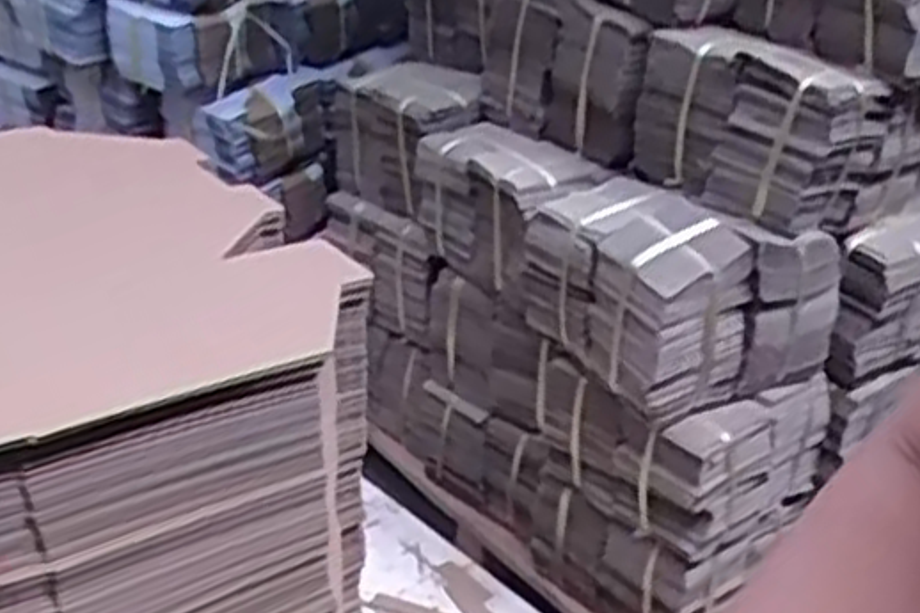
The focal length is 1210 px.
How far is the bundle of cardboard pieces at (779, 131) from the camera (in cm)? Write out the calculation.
Opposite edges: (645, 71), (881, 160)
Actual span ≈ 28.7 cm
Span in the image = √((881 - 645)² + (160 - 71)²) = 252 px
Distance from the camera = focal length × actual span / span in the image = 1210 × 28.7 / 252 = 137.8 cm
